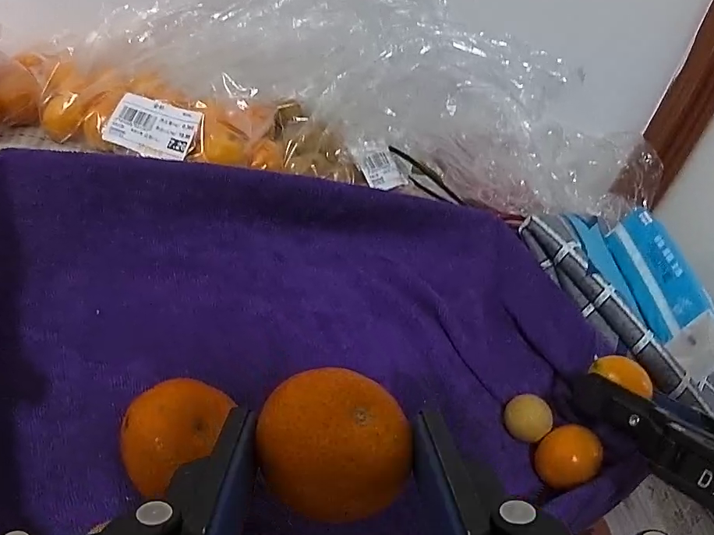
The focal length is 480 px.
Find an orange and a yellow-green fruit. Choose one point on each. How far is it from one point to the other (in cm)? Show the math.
Orange: pixel (331, 432), depth ≈ 10.6 cm
Yellow-green fruit: pixel (526, 418), depth ≈ 21.3 cm
Offset across the image ≈ 9.7 cm
Depth offset = 21.3 − 10.6 = 10.7 cm
Total distance = √(offset across the image² + depth offset²) = √(9.7² + 10.7²) = 14.4 cm
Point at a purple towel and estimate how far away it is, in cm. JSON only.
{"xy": [84, 281], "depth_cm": 18.8}
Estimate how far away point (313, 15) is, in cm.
32.7
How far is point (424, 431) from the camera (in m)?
0.108
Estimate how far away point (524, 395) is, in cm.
22.1
